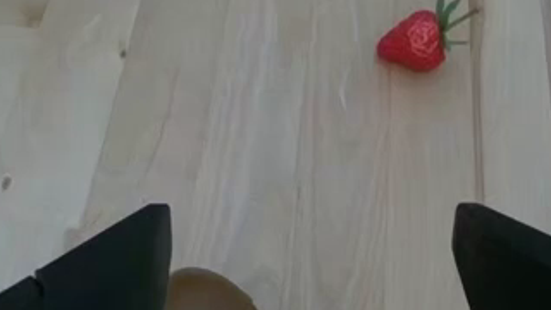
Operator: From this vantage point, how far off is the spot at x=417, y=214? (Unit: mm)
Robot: 276 millimeters.
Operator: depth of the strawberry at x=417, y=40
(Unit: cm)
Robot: 28.5 centimeters.
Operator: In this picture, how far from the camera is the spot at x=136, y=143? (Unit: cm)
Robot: 26.7 centimeters.
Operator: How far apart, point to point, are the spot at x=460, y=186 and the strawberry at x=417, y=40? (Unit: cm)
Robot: 7.8 centimeters.
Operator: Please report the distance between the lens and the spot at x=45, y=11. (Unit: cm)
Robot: 28.6 centimeters.
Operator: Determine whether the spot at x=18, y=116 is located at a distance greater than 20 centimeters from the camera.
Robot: Yes.
